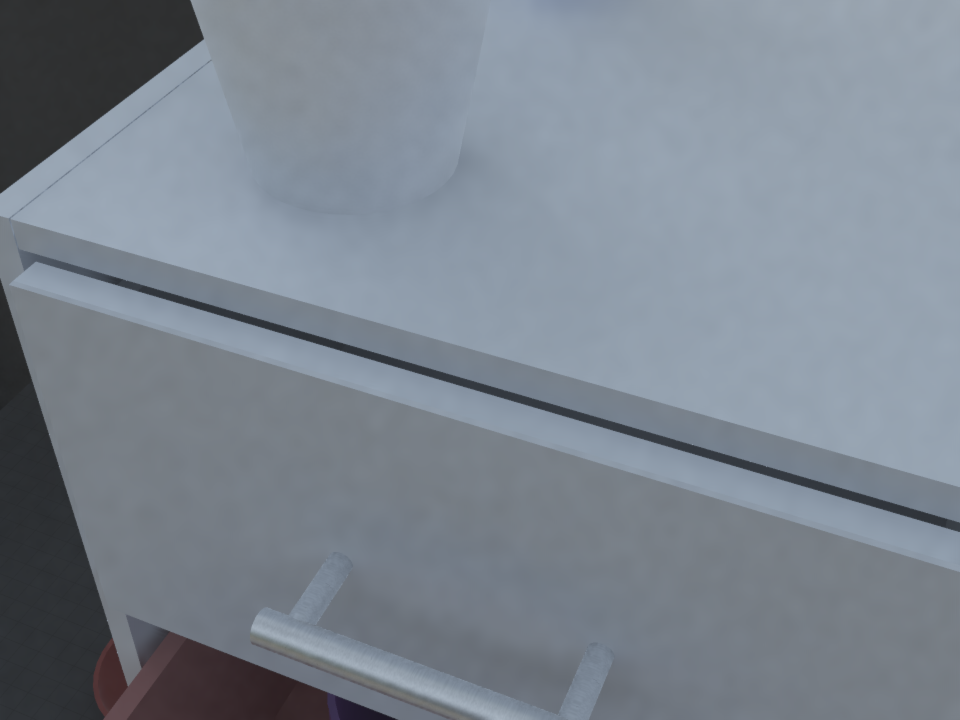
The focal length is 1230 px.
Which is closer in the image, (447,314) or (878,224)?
(447,314)

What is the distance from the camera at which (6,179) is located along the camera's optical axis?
94.8 cm

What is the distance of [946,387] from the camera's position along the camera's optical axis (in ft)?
0.98

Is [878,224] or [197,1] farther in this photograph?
[878,224]

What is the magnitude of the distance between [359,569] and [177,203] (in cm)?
12.0

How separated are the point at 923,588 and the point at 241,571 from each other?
211 mm

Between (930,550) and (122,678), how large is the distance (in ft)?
2.09

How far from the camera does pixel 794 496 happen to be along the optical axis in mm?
287

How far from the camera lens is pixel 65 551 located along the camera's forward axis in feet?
2.95

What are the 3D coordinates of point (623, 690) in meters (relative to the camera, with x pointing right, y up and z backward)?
(0.041, -0.094, -0.349)

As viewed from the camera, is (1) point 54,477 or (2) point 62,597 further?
(1) point 54,477

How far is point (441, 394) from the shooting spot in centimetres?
31.4

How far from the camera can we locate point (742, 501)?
0.29 meters

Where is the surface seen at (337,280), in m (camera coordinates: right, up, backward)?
(-0.038, 0.021, -0.329)

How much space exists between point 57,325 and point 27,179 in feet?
0.16

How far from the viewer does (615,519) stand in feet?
1.01

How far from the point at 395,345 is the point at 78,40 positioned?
770mm

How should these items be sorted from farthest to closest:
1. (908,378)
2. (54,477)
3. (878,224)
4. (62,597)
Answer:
(54,477), (62,597), (878,224), (908,378)

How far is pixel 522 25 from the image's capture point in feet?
1.46

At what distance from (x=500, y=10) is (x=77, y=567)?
0.60 meters

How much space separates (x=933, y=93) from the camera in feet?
1.34

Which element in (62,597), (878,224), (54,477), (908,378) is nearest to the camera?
(908,378)

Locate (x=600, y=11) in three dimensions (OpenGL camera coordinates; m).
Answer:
(0.045, 0.129, -0.454)
